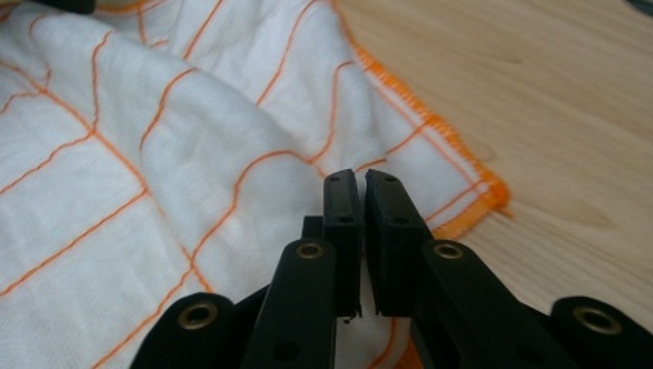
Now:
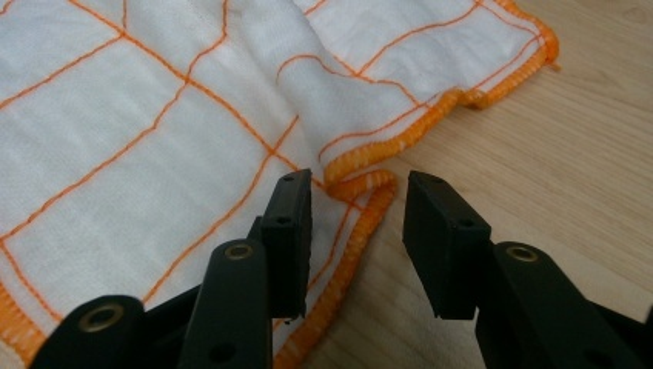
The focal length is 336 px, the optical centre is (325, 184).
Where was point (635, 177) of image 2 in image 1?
out of view
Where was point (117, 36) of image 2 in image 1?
[141, 191]
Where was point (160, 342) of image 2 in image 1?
on the gripper
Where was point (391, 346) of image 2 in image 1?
out of view
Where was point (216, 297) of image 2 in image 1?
on the gripper
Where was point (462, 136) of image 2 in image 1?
hidden
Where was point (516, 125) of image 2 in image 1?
hidden
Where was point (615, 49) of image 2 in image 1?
out of view
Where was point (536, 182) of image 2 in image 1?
out of view
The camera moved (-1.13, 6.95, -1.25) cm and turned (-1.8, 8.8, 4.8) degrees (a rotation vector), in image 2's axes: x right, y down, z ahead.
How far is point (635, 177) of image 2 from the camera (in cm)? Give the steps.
Match in image 1: out of view, so can't triangulate
Depth by eye ≈ 13.2 cm
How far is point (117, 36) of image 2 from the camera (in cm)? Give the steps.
Match in image 1: (141, 191)
Lens distortion: small
Without the rotation = (141, 191) rotated by (1.8, -8.8, -4.8) degrees = (68, 200)
Parallax in y = 200 - 36 = 164 px
Pixels from centre = 200 - 184 = 16 px
Depth = (focal length · move down - pixels from centre · move ahead) / parallax = (336 · 6.95 - 16 · (-1.25)) / 164 = (2335.2 - (-20)) / 164 = 2355.2 / 164 = 14.4 cm
